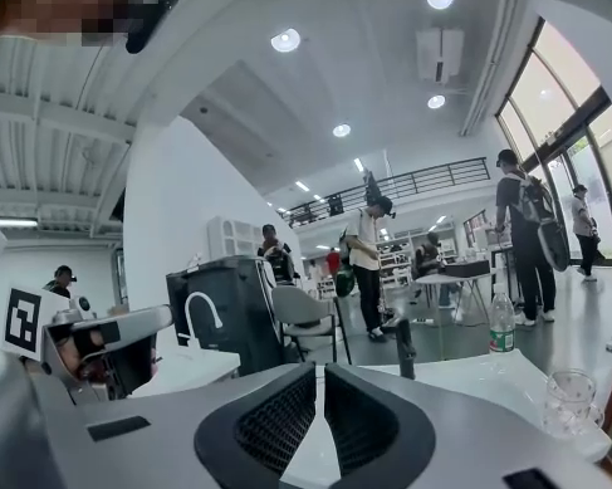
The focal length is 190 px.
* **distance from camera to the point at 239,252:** 2.79m
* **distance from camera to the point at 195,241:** 2.39m
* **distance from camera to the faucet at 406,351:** 0.39m
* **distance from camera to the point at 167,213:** 2.11m
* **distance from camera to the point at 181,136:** 2.50m
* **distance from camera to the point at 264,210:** 3.98m
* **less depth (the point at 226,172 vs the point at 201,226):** The point at 201,226
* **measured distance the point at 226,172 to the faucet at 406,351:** 3.65m
